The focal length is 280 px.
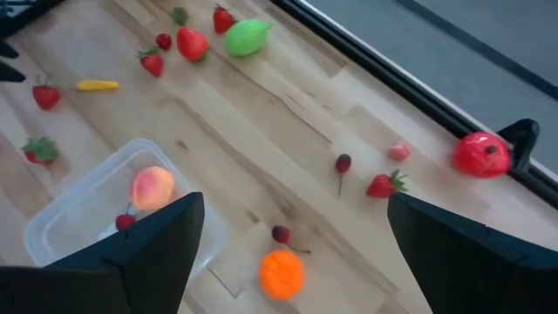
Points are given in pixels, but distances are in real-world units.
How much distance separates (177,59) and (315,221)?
32.7cm

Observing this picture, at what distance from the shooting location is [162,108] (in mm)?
424

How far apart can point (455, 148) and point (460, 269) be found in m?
0.357

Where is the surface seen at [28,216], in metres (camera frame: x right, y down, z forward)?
(-0.332, 0.080, 0.375)

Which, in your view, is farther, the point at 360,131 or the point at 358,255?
the point at 360,131

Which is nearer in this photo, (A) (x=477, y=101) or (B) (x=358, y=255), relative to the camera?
(B) (x=358, y=255)

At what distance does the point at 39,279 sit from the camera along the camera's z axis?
0.130 feet

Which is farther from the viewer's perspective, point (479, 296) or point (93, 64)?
point (93, 64)

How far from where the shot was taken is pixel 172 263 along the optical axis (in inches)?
3.11

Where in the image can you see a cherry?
[125,221]

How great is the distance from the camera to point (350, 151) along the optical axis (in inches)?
15.52

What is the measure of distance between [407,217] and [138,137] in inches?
15.80

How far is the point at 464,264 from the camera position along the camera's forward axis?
0.072m

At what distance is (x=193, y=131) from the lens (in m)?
0.410

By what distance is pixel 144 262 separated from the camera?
0.065m

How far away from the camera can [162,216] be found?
82mm

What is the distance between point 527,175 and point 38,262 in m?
0.574

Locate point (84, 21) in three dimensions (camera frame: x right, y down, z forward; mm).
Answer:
(-333, -231, 483)
